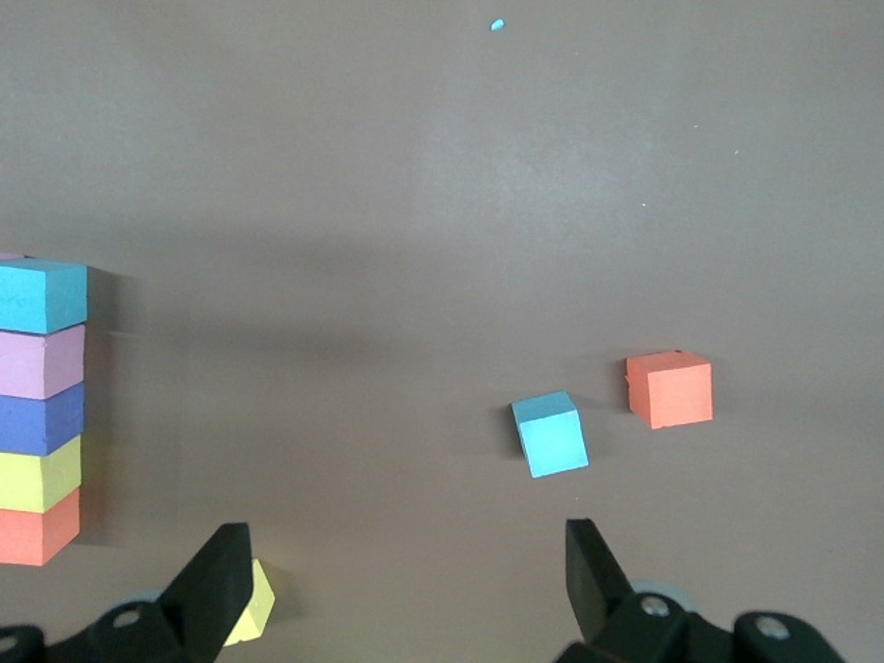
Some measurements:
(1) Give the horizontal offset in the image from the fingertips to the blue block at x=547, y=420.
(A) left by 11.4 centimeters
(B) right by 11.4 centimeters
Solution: (B) right by 11.4 centimeters
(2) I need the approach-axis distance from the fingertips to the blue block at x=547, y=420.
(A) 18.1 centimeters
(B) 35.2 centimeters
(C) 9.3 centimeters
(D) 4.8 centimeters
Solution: (B) 35.2 centimeters
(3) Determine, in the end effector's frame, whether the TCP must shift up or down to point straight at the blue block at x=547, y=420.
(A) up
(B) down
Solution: (B) down
